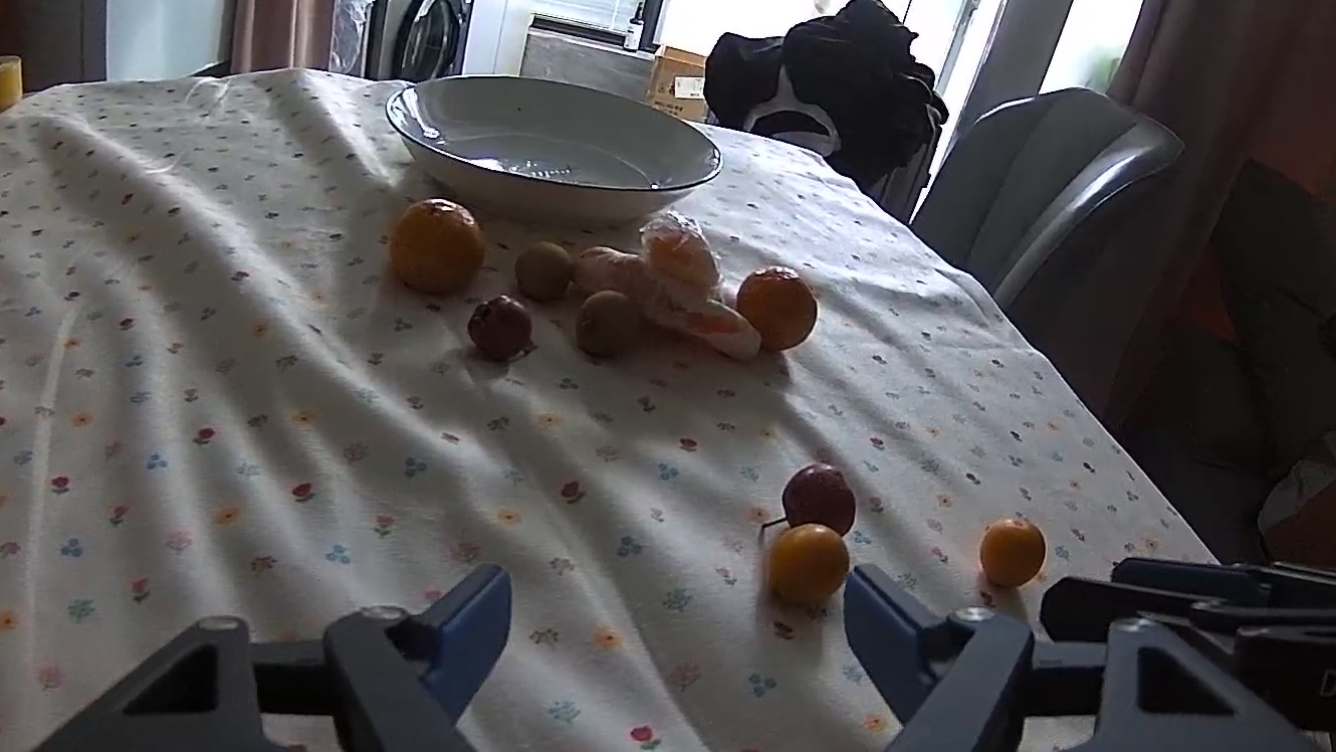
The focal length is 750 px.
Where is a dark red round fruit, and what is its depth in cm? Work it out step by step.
Position in the image: (817, 494)
Edge pixels: (784, 489), (855, 503)
Size in the image = √((855 − 784)² + (503 − 489)²) = 72 px
Real size ≈ 2.4 cm
Distance = focal length × real size ÷ size in the image = 750 × 2.4 ÷ 72 = 25.0 cm
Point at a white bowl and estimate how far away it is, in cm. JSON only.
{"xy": [537, 149], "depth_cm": 46.0}
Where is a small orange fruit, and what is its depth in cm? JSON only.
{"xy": [437, 244], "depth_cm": 29.4}
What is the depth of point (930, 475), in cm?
29.5
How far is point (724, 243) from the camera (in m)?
0.42
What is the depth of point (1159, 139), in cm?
76.8
